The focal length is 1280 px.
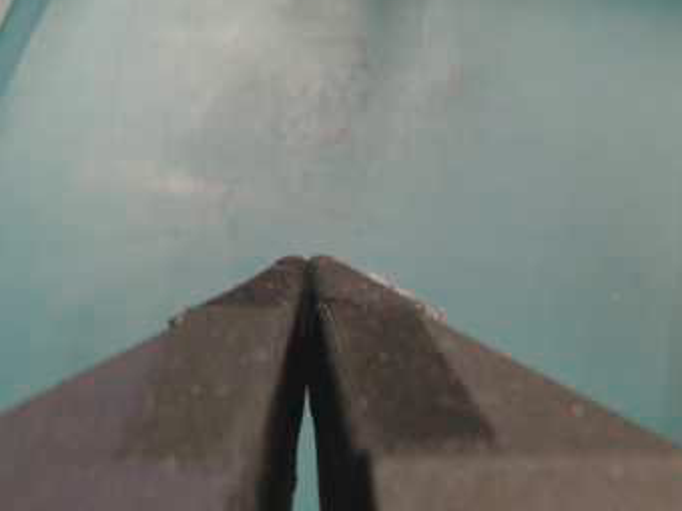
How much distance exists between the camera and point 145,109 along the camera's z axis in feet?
1.034

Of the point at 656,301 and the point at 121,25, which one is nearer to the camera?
the point at 656,301

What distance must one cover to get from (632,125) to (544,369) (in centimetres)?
7.9

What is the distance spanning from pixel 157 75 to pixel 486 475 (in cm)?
25.5

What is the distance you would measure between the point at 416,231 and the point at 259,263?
3.9 cm

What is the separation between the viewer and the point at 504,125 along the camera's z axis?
0.326 m

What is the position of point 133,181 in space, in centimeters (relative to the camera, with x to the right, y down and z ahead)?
(-5.0, -1.8, 30.3)

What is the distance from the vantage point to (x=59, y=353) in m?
0.275

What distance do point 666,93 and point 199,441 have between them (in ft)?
0.902

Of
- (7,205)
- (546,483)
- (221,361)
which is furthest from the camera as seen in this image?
(7,205)

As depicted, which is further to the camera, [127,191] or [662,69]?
[662,69]

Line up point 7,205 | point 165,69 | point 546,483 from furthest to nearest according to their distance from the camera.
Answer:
point 165,69, point 7,205, point 546,483

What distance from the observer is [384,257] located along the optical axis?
0.981 feet

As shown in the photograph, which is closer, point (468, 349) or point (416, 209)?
point (468, 349)

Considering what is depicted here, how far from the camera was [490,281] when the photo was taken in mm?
299

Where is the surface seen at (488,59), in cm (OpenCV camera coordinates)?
(3.9, -5.2, 33.8)

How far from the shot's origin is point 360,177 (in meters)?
0.311

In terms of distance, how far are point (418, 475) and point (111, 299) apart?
212 mm

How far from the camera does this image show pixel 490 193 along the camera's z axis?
313mm

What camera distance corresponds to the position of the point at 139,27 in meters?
0.330

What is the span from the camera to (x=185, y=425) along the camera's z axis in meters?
0.090

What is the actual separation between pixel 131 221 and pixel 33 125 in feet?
0.123

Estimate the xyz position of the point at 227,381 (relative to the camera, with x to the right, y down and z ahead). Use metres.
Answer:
(-0.009, 0.010, 0.100)
